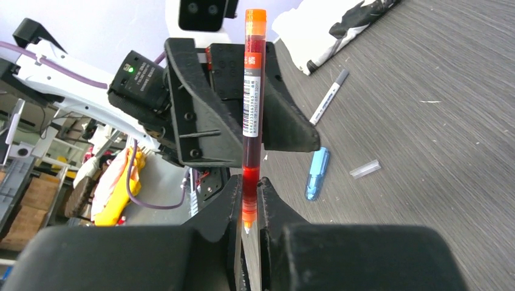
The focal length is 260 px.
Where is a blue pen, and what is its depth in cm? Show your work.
Location: (311, 186)
Edges: (310, 200), (323, 147)
Apparent size = sqrt((323 - 310)**2 + (200 - 147)**2) = 55 px
Actual size ~ 8.8 cm
Depth = focal length * actual size / apparent size = 260 * 8.8 / 55 = 41.6 cm
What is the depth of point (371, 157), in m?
0.380
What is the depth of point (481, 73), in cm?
32.7
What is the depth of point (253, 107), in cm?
12.5
